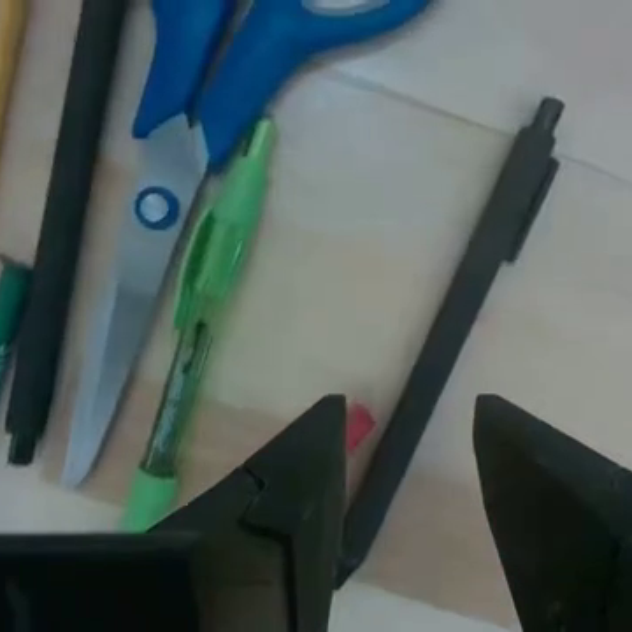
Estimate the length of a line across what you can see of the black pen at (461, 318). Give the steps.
Actual span ≈ 14.7 cm
Endpoints: (342, 584), (559, 101)
Span in pixels = √((559 - 342)² + (584 - 101)²) = 530 px
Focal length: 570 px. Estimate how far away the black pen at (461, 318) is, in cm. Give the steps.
Depth = focal length · actual span / span in pixels = 570 · 14.7 / 530 = 15.8 cm
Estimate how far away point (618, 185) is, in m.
0.156
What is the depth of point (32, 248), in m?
0.151
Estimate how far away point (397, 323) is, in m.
0.158
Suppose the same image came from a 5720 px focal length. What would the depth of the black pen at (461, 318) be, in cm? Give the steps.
Depth = focal length · actual span / span in pixels = 5720 · 14.7 / 530 = 158.6 cm
